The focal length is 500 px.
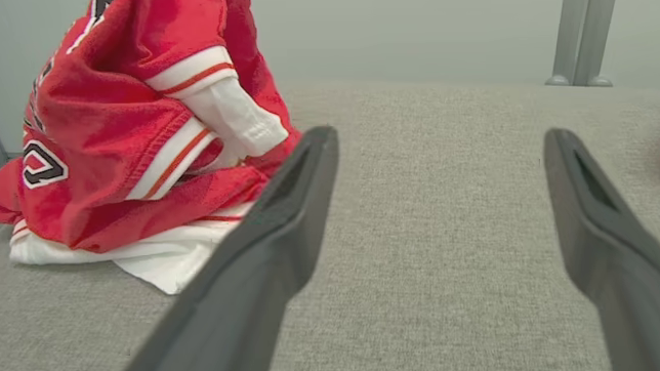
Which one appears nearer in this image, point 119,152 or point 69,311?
point 119,152

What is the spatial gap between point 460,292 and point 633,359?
0.642 ft

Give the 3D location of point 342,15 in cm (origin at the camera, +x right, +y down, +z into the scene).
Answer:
(1.7, -25.4, 73.8)

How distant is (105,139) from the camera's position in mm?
264

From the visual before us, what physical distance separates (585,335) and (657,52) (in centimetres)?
64.8

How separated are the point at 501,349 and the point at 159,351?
19.5 cm

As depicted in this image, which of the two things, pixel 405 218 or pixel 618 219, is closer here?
pixel 618 219

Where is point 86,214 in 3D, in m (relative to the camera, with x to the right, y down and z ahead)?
(-0.119, 0.013, 0.277)

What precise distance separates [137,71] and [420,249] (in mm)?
175

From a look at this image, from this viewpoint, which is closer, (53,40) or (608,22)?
(608,22)

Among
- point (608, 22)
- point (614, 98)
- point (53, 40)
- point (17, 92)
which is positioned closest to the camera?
point (614, 98)

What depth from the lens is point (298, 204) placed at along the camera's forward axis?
90 mm

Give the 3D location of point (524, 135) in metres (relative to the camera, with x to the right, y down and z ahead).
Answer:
(0.146, -0.036, 0.361)

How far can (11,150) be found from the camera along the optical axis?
0.99m

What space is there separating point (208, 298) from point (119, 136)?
21.2 centimetres

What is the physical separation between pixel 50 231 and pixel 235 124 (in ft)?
0.37

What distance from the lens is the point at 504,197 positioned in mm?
305

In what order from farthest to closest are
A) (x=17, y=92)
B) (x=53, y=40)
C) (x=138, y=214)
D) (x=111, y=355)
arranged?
(x=17, y=92)
(x=53, y=40)
(x=138, y=214)
(x=111, y=355)

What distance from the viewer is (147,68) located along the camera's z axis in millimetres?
270

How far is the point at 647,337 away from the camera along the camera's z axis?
0.198ft

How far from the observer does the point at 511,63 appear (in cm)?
73.3

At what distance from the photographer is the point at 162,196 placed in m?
0.28

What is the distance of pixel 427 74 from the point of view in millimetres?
770
